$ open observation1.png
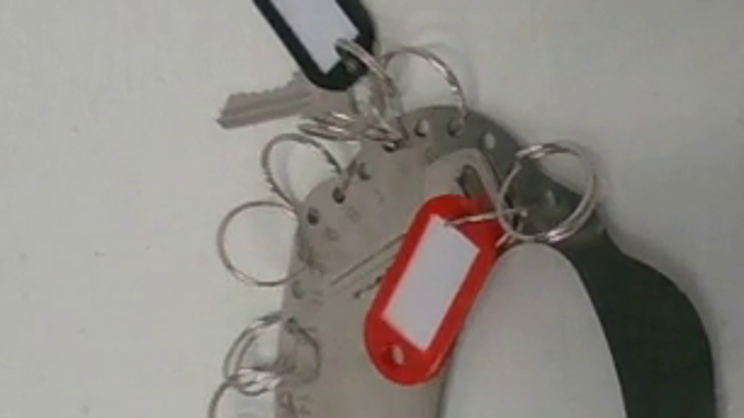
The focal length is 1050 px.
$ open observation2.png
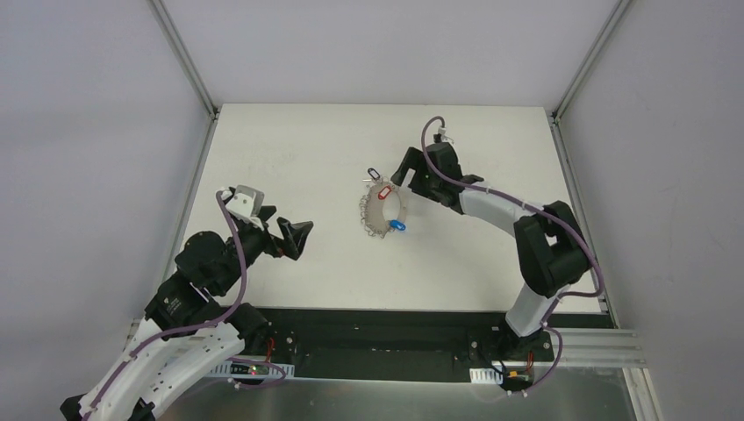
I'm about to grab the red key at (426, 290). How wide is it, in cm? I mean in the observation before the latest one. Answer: 2.2 centimeters
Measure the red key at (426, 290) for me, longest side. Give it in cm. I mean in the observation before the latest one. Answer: 4.9 centimeters
